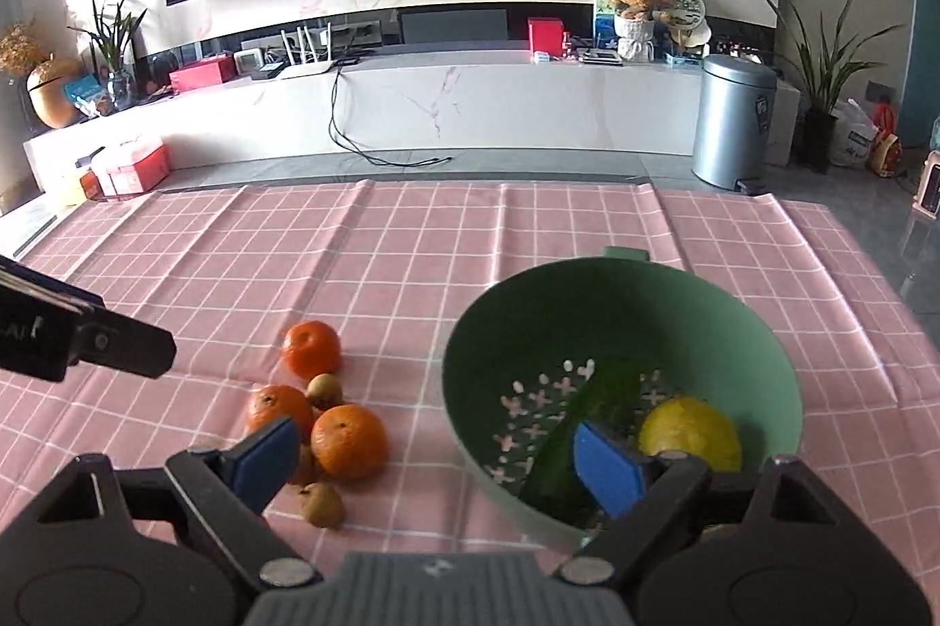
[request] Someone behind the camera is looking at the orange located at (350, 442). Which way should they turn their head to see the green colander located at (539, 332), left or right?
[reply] Right.
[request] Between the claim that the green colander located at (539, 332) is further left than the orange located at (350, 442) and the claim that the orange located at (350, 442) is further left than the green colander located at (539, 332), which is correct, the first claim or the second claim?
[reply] The second claim.
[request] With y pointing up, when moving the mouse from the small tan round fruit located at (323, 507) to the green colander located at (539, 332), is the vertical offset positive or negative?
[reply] Positive.
